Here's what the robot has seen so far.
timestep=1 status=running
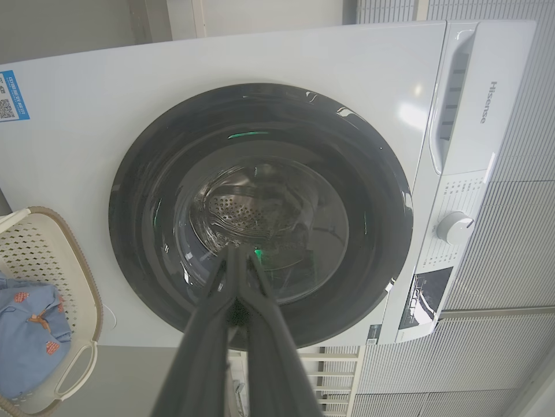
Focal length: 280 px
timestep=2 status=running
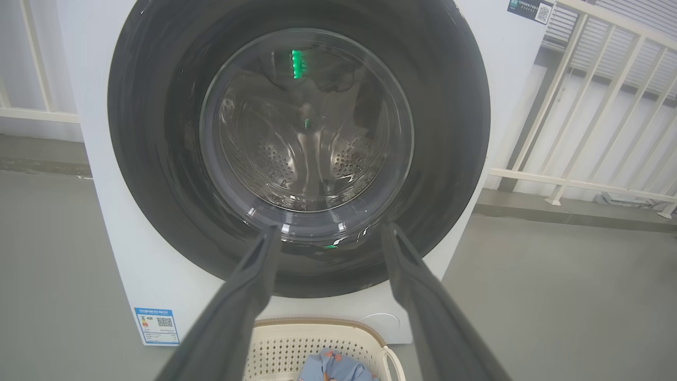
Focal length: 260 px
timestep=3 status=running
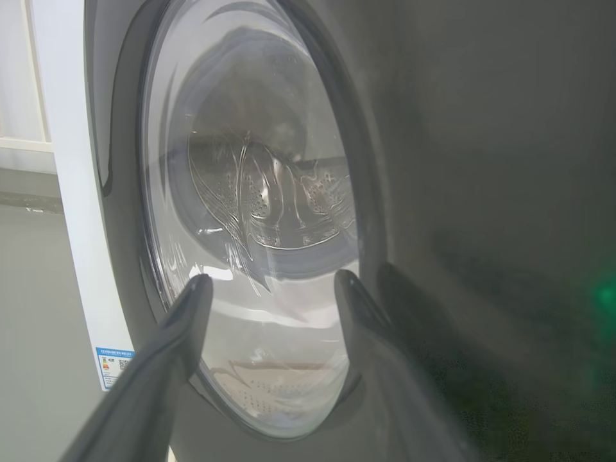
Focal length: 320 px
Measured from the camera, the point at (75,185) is 0.358 meters away.
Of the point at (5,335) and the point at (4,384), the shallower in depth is the point at (4,384).
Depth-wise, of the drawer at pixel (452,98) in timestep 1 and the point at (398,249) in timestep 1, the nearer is the drawer at pixel (452,98) in timestep 1.
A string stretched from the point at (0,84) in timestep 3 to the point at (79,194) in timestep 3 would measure 0.950 meters.
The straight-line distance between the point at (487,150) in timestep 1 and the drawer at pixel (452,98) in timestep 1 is 0.101 meters.
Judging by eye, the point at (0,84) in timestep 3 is 0.870 meters from the camera.
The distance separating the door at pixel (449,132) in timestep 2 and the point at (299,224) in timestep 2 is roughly 0.270 meters.
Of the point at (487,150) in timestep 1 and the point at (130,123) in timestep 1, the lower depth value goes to the point at (130,123) in timestep 1.
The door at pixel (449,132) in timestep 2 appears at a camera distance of 0.330 meters.
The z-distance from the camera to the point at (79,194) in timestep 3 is 0.364 meters.
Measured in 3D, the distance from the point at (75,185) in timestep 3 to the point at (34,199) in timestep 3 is 0.943 meters.
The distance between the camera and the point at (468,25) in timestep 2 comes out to 0.310 meters.
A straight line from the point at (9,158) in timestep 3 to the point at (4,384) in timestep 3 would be 0.931 meters long.
